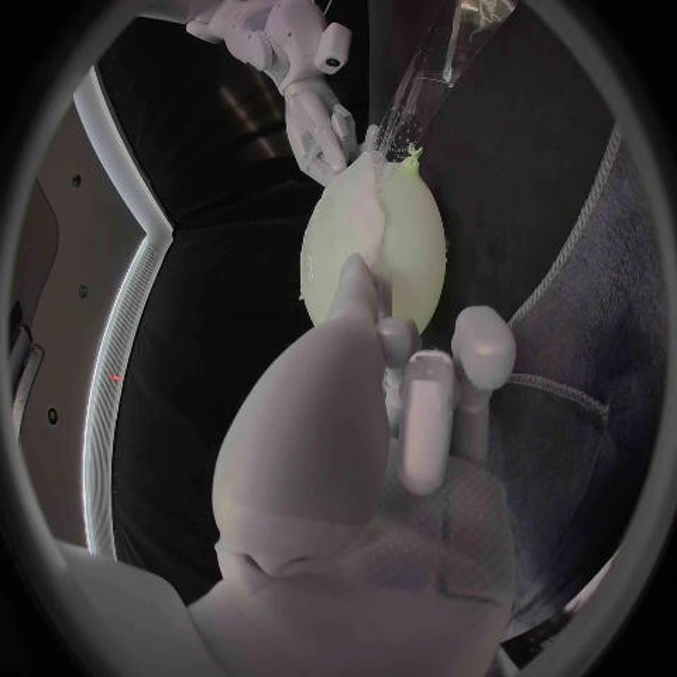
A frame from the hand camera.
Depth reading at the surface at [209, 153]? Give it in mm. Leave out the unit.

668

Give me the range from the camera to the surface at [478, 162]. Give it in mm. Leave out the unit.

119

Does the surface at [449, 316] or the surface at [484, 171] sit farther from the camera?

surface at [449, 316]

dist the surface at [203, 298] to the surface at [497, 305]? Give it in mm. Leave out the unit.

1010

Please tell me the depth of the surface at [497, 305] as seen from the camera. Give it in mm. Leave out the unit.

127

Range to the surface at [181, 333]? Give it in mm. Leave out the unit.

719

